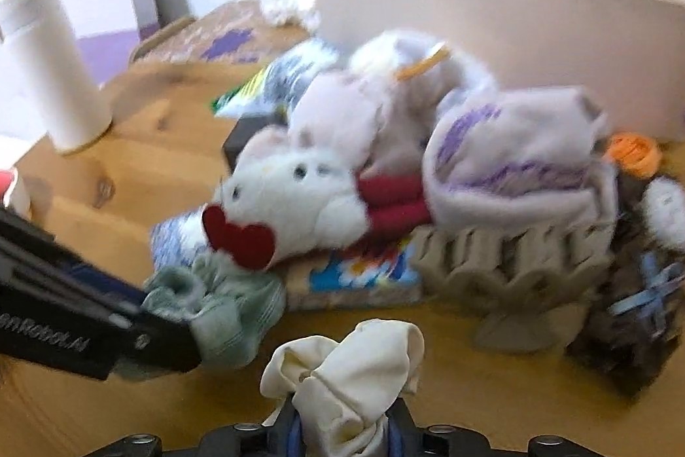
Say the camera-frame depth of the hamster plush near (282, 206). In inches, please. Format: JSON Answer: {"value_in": 8.0}
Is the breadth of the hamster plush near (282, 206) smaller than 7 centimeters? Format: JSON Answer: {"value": true}
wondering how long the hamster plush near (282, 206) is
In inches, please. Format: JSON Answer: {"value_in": 2.8}
